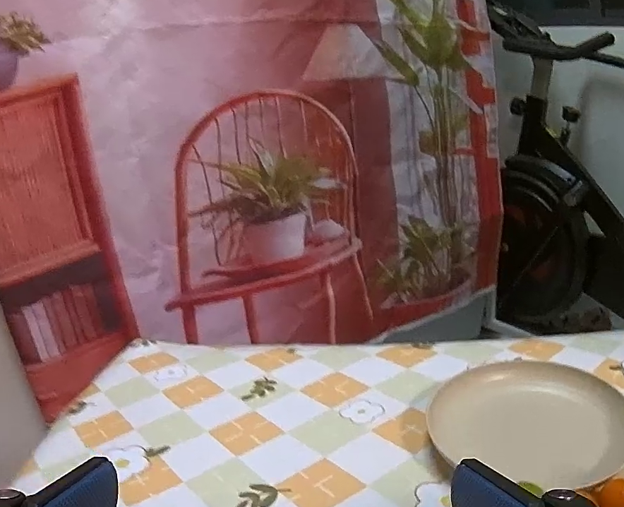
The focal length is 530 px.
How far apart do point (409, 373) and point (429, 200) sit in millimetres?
785

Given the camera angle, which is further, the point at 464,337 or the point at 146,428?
the point at 464,337

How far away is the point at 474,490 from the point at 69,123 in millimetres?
832

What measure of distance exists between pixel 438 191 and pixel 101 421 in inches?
39.24

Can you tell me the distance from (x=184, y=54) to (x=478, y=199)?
2.814 ft

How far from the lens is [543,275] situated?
4.781ft

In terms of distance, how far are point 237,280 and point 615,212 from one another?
3.226 feet

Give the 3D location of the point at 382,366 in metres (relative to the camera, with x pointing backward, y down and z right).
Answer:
(-0.586, 0.126, 0.080)

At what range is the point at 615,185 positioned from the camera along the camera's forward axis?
1.462 meters

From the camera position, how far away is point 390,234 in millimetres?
1224

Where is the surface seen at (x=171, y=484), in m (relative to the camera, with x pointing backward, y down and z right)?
(-0.417, 0.199, -0.122)

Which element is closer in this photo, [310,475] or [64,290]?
[310,475]

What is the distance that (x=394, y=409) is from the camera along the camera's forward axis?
0.500 metres

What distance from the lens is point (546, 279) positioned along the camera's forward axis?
1452 mm

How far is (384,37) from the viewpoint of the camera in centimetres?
110.8

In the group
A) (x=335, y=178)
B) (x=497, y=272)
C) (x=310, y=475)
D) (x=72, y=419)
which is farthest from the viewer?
(x=497, y=272)

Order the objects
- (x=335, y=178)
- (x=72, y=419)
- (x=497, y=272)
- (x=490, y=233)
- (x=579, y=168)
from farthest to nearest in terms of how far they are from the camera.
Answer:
(x=497, y=272) > (x=490, y=233) > (x=579, y=168) > (x=335, y=178) > (x=72, y=419)

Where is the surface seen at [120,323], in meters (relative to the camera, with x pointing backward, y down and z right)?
(-0.880, 0.116, -0.337)

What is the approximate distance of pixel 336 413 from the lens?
50.1 centimetres

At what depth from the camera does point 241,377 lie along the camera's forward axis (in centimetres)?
59.2

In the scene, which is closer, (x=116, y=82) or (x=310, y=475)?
(x=310, y=475)

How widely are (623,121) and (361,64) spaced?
889 millimetres

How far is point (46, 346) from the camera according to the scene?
2.639ft
